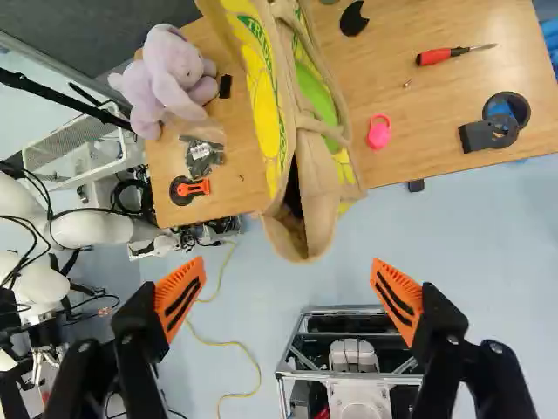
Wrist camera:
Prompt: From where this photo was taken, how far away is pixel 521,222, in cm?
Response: 99.8 centimetres

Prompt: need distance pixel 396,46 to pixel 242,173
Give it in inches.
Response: 19.2 inches

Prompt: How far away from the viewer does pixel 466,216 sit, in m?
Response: 1.060 metres

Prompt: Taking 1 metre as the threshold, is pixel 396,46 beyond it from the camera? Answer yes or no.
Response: No

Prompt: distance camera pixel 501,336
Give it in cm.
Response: 102.3 centimetres

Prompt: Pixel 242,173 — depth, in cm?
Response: 59.0 centimetres

